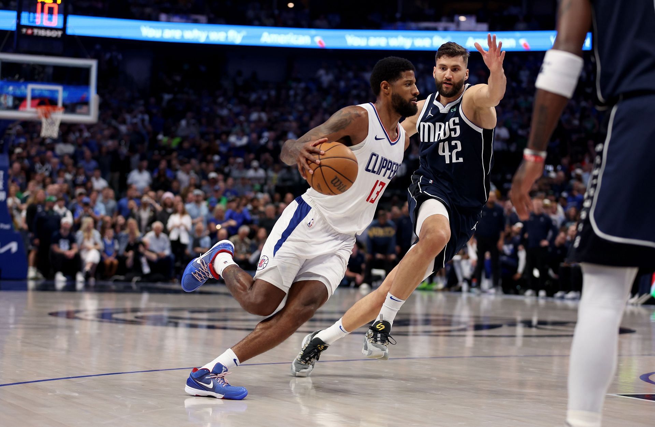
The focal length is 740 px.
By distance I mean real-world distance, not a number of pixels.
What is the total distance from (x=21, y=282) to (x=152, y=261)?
2.75 meters

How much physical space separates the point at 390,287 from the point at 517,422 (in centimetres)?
161

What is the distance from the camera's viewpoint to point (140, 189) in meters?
18.4

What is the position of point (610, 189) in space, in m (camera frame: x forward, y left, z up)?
(2.44, -0.94, 0.08)

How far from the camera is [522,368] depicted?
546 cm

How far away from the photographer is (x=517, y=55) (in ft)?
87.8

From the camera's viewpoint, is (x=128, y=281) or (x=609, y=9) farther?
(x=128, y=281)

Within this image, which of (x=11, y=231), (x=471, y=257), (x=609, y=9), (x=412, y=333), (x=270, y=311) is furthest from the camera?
(x=471, y=257)

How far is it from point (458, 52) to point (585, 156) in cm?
1738

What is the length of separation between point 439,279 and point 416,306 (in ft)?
19.4

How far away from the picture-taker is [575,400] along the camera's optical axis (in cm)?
245

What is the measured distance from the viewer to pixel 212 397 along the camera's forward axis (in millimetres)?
4113

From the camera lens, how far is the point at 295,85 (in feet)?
91.5

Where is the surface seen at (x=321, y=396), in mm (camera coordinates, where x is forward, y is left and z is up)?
(4230, 32, -1046)

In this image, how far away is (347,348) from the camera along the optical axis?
645cm

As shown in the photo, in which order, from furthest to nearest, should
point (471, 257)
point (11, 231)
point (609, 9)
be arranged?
point (471, 257) > point (11, 231) > point (609, 9)

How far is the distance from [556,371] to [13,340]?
4213mm

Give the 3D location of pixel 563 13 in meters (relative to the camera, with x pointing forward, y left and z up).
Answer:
(2.58, -0.83, 0.70)

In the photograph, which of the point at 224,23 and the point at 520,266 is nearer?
the point at 520,266

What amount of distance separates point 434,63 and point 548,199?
14.2 meters

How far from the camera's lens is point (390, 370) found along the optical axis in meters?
5.27

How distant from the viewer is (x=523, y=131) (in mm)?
23328

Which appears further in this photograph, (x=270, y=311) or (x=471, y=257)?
(x=471, y=257)
